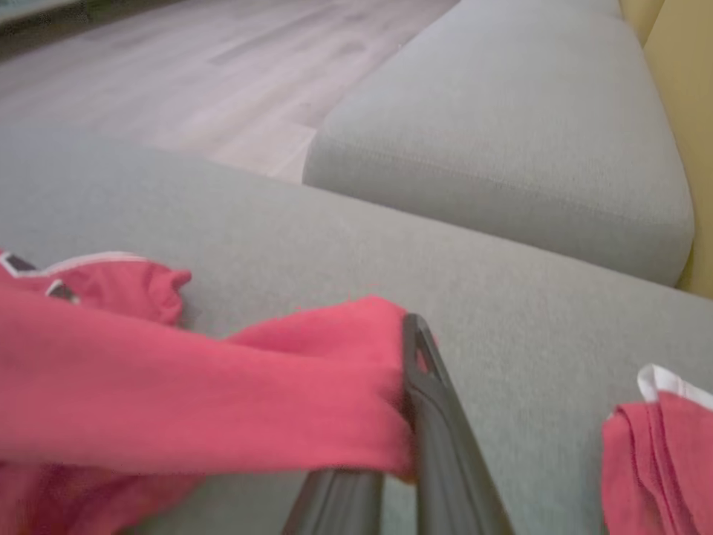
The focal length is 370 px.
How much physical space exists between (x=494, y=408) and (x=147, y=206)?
35.9 centimetres

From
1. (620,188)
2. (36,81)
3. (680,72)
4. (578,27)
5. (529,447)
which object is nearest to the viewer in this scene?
(529,447)

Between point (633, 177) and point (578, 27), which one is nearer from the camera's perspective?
point (633, 177)

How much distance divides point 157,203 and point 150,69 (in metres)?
1.761

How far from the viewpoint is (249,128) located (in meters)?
1.349

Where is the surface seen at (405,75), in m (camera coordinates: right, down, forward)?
(0.091, -0.353, 0.695)

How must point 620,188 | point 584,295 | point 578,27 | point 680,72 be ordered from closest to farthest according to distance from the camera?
point 584,295 < point 620,188 < point 680,72 < point 578,27

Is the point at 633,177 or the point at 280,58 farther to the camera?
the point at 280,58

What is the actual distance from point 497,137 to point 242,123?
3.573 feet

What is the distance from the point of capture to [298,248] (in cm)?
32.8

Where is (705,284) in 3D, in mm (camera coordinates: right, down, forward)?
(448, 20, 415)

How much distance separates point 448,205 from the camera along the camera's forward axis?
49.1 centimetres

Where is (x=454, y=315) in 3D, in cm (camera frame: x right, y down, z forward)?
(7.4, 3.6, 26.7)

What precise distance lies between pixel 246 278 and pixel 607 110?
0.673 meters

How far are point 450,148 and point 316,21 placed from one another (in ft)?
7.793

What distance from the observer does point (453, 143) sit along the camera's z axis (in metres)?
0.518

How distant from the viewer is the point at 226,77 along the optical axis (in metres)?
1.695

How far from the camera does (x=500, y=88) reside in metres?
0.642

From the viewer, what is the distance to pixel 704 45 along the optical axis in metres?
0.629

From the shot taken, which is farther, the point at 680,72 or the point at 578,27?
the point at 578,27

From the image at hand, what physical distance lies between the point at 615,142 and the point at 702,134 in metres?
0.161

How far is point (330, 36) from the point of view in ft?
7.178

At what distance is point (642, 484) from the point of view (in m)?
0.148
